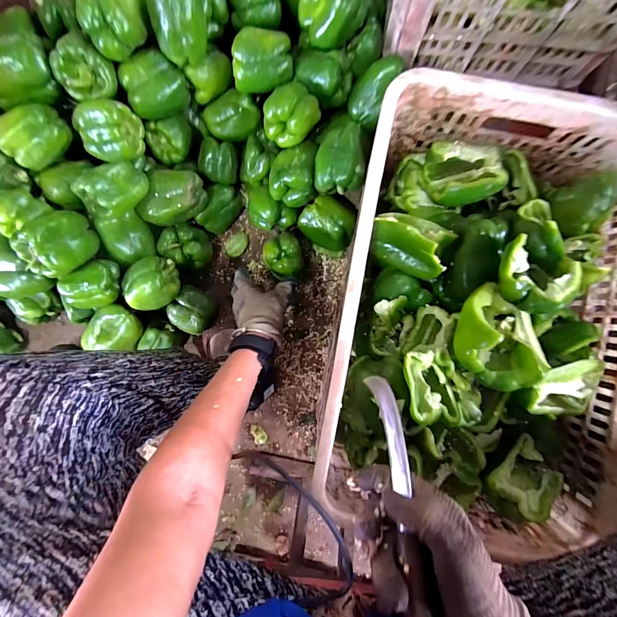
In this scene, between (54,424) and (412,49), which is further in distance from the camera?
(412,49)

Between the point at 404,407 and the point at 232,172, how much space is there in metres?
0.487

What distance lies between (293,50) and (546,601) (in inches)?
30.92

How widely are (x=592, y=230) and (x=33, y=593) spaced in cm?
71.2

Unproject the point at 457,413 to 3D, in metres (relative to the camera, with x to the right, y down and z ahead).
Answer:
(0.175, 0.123, 0.405)

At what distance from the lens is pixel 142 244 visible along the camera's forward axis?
614 mm

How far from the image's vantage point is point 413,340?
466 mm

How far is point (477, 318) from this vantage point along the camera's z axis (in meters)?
0.372

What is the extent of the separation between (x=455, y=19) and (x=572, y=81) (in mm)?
226

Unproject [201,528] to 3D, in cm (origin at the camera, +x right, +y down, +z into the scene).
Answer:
(-8.1, 16.7, 26.2)

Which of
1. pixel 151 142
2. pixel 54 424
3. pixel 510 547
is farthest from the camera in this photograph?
pixel 151 142

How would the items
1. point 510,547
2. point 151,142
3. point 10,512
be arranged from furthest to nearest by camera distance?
1. point 151,142
2. point 510,547
3. point 10,512

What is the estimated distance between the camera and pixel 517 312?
421 millimetres

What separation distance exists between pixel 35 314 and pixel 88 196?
0.904ft

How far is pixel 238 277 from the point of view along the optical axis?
0.543 meters

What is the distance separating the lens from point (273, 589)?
0.305 metres

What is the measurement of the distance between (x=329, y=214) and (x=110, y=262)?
376 millimetres

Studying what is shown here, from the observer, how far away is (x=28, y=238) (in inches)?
18.99

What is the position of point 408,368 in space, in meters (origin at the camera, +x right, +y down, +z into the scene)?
(0.111, 0.067, 0.383)

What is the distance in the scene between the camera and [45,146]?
519 millimetres

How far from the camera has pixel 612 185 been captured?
447mm

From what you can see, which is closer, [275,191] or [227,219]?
[275,191]

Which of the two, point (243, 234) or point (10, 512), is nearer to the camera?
point (10, 512)
